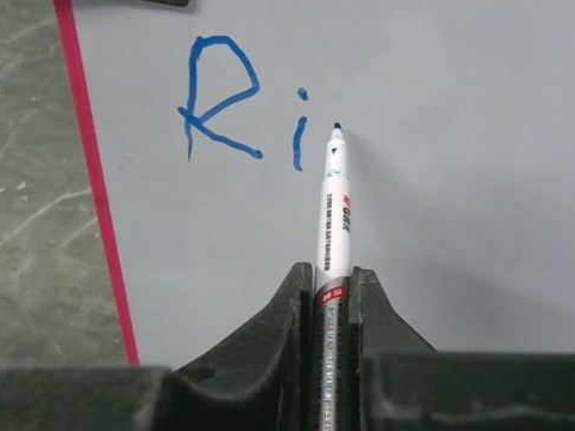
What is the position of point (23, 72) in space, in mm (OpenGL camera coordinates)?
(-203, 112, -435)

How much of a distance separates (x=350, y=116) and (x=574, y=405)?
0.19 m

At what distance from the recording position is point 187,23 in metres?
0.19

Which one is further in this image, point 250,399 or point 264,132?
point 264,132

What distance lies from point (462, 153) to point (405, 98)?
1.43 inches

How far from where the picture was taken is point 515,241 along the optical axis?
240 mm

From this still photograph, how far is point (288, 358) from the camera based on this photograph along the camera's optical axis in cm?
9.0

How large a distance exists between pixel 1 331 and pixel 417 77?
0.32 meters

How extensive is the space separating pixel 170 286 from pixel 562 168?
0.638 ft

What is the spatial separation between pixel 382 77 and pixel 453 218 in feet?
0.25

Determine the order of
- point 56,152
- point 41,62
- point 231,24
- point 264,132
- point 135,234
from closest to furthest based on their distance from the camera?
point 231,24 → point 264,132 → point 135,234 → point 56,152 → point 41,62

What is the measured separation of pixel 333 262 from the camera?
14.1 cm

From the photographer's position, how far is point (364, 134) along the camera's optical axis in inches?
8.40

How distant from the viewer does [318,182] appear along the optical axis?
0.23 m

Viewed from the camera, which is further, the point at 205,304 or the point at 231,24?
the point at 205,304

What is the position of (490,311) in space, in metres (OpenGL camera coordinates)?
(0.109, -0.052, -0.268)

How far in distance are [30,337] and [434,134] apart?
0.978ft

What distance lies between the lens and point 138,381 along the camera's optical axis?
0.126 feet

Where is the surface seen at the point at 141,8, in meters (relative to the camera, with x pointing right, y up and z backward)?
(-0.051, 0.073, -0.192)

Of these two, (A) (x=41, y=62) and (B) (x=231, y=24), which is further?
(A) (x=41, y=62)

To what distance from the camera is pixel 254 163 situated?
0.23m

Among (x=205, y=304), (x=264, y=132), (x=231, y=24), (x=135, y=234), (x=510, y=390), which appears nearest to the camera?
(x=510, y=390)

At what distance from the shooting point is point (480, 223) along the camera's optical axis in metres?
0.23
